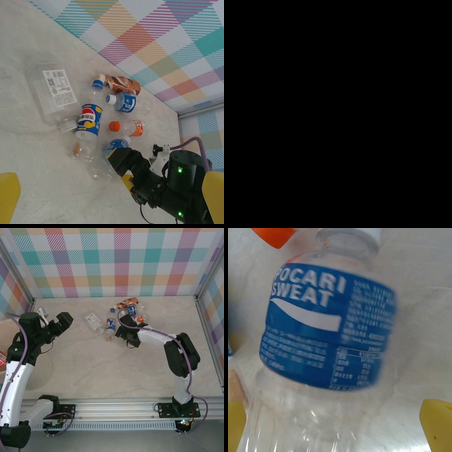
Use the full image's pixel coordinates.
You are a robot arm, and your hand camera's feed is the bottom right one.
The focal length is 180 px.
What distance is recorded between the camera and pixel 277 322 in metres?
0.072

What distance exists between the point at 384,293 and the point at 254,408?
14.6 centimetres

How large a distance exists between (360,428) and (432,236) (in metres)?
0.135

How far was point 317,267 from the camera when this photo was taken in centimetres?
7.1

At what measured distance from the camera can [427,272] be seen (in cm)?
11.6

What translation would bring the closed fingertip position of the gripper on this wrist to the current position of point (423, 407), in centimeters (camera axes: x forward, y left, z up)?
(0.1, -4.6, 0.2)

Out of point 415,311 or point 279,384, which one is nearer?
point 415,311

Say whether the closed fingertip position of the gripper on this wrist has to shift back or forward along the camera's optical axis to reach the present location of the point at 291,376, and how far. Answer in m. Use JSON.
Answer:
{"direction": "back", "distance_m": 0.020}

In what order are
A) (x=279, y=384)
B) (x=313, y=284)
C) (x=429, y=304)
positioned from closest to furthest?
1. (x=313, y=284)
2. (x=429, y=304)
3. (x=279, y=384)

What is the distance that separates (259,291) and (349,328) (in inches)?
4.30

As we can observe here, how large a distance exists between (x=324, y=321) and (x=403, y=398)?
0.087 m

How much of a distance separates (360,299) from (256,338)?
0.112m

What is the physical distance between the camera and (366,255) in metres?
0.124

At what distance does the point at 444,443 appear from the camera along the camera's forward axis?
0.078 meters

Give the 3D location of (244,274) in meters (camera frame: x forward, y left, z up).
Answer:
(0.149, 0.080, 0.055)

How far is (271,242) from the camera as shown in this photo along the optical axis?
4.40 inches

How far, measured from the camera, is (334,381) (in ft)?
0.245

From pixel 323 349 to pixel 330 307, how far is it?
1.6cm

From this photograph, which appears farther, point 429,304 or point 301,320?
point 429,304

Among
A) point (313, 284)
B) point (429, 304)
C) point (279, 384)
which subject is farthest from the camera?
point (279, 384)

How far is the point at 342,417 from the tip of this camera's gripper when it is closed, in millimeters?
49

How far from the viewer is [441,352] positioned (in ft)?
0.384

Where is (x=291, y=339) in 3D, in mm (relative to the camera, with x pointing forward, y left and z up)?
(71, 19, 0)

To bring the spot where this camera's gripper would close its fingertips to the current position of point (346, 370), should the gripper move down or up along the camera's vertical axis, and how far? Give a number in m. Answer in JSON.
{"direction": "up", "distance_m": 0.023}

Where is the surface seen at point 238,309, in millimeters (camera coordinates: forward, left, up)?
(153, 88, 27)

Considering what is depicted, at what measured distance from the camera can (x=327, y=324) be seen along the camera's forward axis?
0.227 feet

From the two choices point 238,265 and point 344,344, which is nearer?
point 344,344
